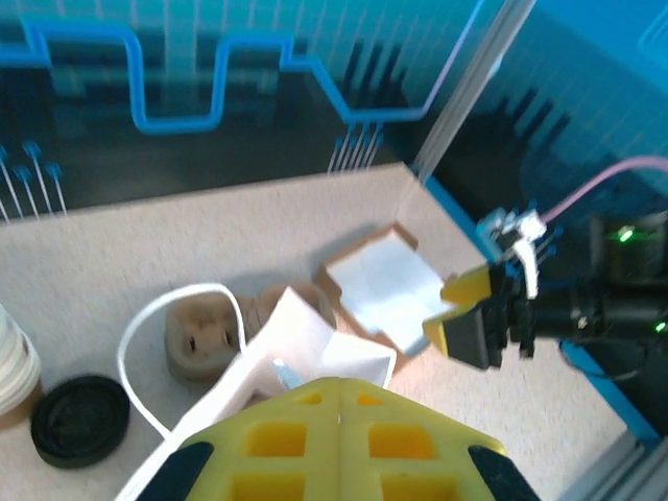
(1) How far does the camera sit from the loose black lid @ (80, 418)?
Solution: about 43.5 centimetres
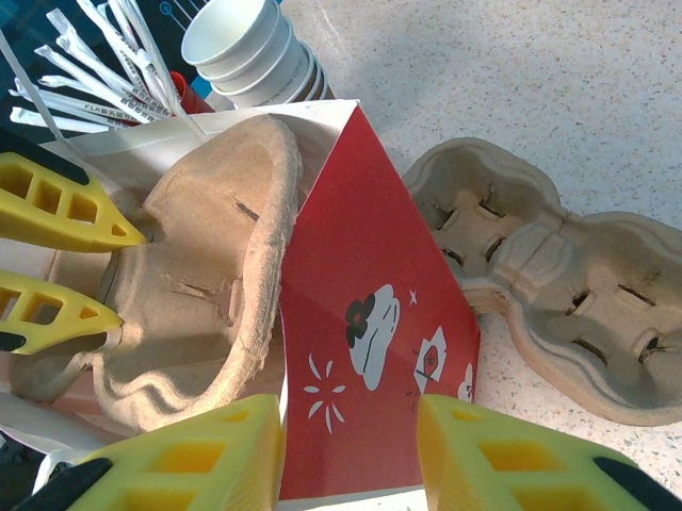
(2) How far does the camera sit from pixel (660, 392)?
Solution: about 21.3 centimetres
